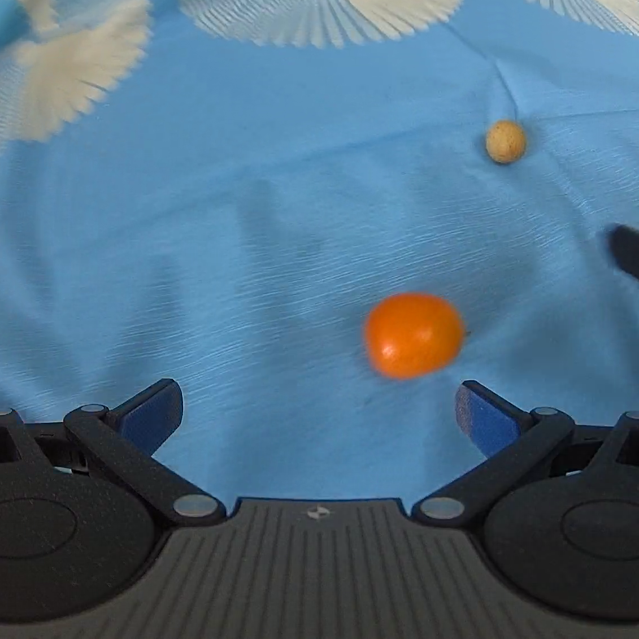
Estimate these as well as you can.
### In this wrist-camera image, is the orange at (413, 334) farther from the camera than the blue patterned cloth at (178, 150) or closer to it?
closer

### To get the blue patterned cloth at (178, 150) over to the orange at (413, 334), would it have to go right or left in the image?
right

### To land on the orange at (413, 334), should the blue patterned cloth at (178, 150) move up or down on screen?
down

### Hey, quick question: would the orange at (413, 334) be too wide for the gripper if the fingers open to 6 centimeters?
no

